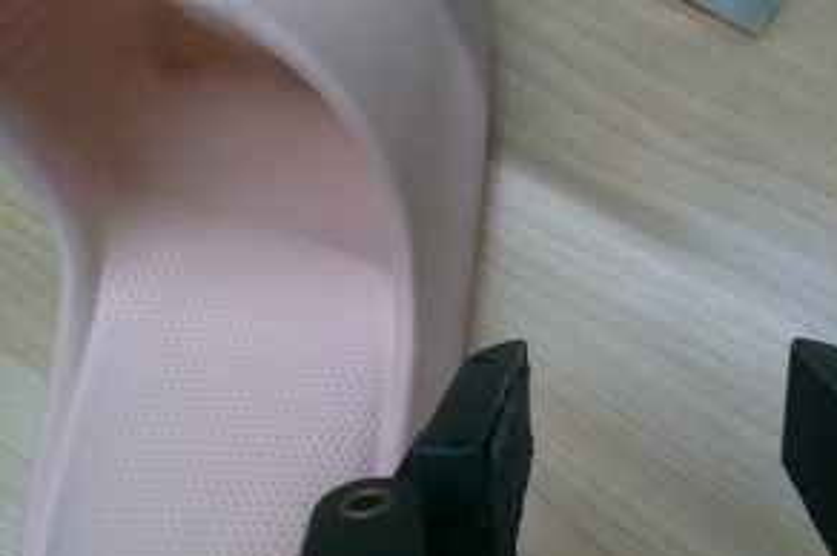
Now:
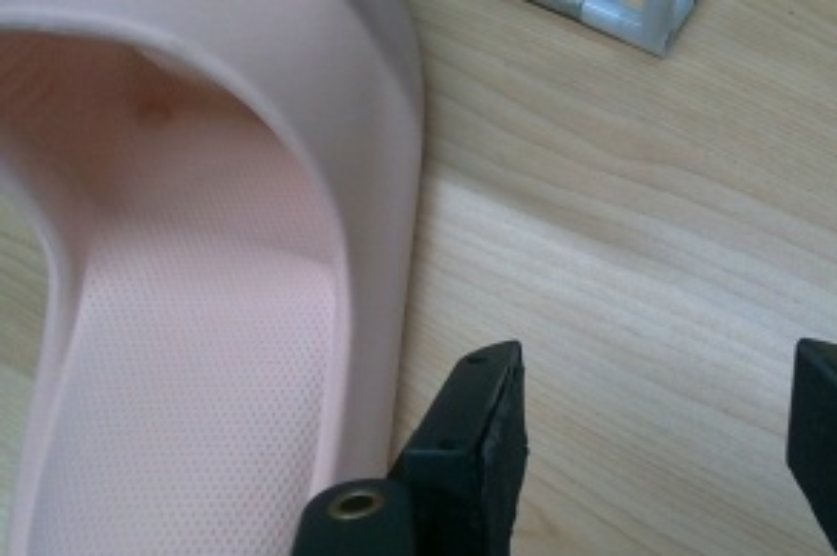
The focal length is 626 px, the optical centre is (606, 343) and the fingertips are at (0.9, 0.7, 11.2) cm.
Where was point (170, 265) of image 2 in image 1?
[201, 254]
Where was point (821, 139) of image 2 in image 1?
out of view
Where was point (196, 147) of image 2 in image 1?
[230, 113]
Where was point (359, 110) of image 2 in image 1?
[429, 87]
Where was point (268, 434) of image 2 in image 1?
[321, 442]
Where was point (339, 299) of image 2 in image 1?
[400, 305]
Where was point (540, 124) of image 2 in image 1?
[618, 108]
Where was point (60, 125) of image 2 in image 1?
[73, 83]
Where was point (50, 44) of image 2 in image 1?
out of view
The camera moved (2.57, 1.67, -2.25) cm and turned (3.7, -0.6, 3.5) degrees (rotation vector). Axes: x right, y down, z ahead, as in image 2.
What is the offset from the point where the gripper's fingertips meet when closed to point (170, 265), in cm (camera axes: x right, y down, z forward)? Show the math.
Same point in image 1: (201, 254)
Lens distortion: small
With the camera's turn undone = (201, 254) rotated by (-3.7, 0.6, -3.5) degrees = (209, 320)
Parallax in y = 320 - 265 = 55 px
Pixels from centre = 320 - 343 = -23 px
Depth = (focal length * move down - pixels from centre * move ahead) / parallax = (626 * 1.67 - (-23) * (-2.25)) / 55 = (1045.42 - 51.75) / 55 = 993.67 / 55 = 18.1 cm
Right of the camera ~ -12.8 cm
Down from the camera ~ -2.3 cm
Offset = (right, down, depth) - fingertips = (-12.8, -2.3, 18.1) - (0.9, 0.7, 11.2) = (-13.7, -3.0, 6.9) cm
Between the fingers? no
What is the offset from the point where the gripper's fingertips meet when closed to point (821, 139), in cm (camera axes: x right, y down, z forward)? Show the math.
Same point in image 1: out of view, so can't triangulate
Depth ~ 22.6 cm
Right of the camera = (x - centre x) * depth / focal length = (821 - 606) * 22.6 / 626 = 7.8 cm
Down from the camera = (y - centre y) * depth / focal length = (139 - 343) * 22.6 / 626 = -7.4 cm
Offset = (right, down, depth) - fingertips = (7.8, -7.4, 22.6) - (0.9, 0.7, 11.2) = (6.9, -8.1, 11.4) cm
Between the fingers? no
